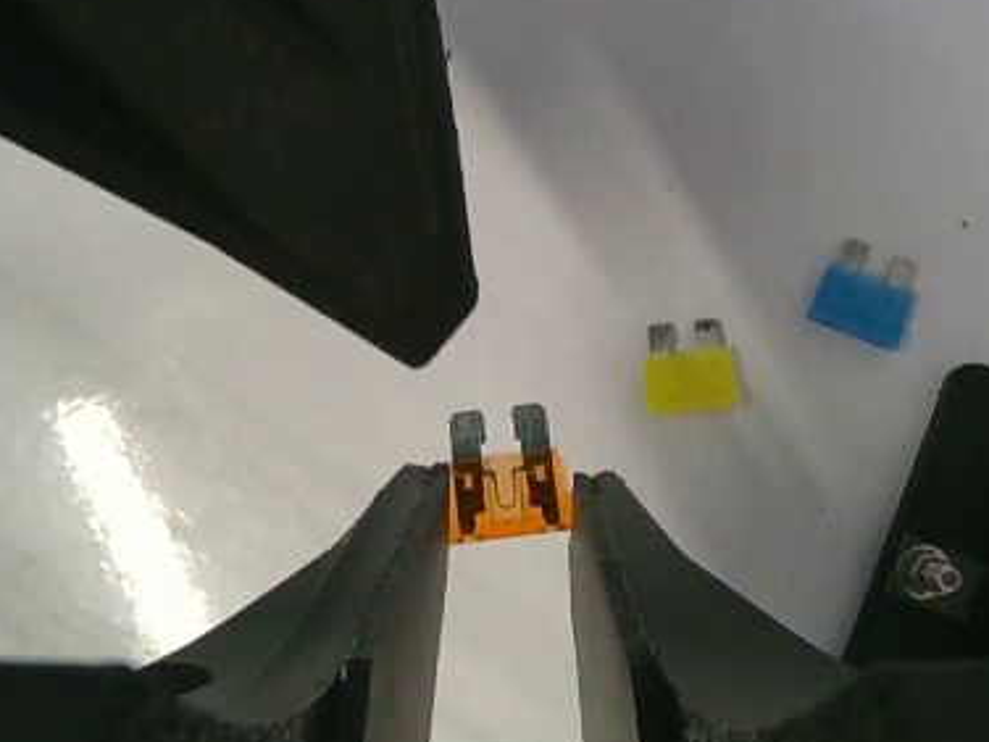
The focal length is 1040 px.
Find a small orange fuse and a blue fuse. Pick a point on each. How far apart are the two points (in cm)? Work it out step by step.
Small orange fuse: pixel (506, 493), depth: about 14.9 cm
Blue fuse: pixel (864, 306), depth: about 20.8 cm
Gap across the image: about 7.7 cm
Depth gap = 20.8 - 14.9 = 5.9 cm
Distance = sqrt(gap across the image^2 + depth gap^2) = sqrt(7.7^2 + 5.9^2) = 9.7 cm
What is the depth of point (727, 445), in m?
0.211
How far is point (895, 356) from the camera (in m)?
0.209
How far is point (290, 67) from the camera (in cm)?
10.6
